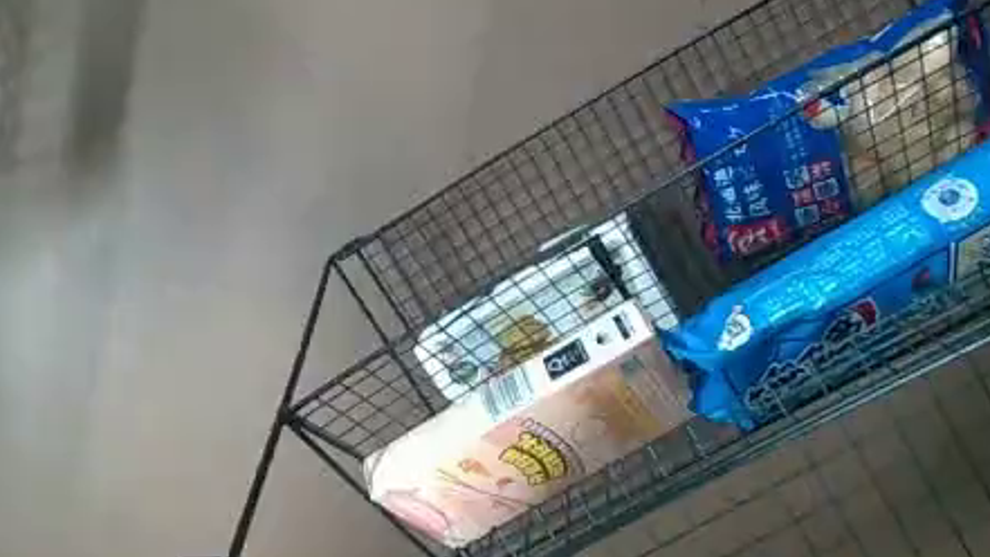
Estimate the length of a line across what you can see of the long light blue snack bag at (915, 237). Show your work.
Actual span ≈ 4.6 cm
Edges: (891, 198), (946, 286)
Apparent span = √((946 - 891)² + (286 - 198)²) = 104 px
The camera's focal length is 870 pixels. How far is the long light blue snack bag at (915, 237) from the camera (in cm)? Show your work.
Distance = focal length × actual span / apparent span = 870 × 4.6 / 104 = 38.5 cm
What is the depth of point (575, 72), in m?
0.57
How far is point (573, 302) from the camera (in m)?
0.54
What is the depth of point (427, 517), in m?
0.43
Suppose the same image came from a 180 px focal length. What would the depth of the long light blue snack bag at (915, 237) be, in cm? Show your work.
Distance = focal length × actual span / apparent span = 180 × 4.6 / 104 = 8.0 cm
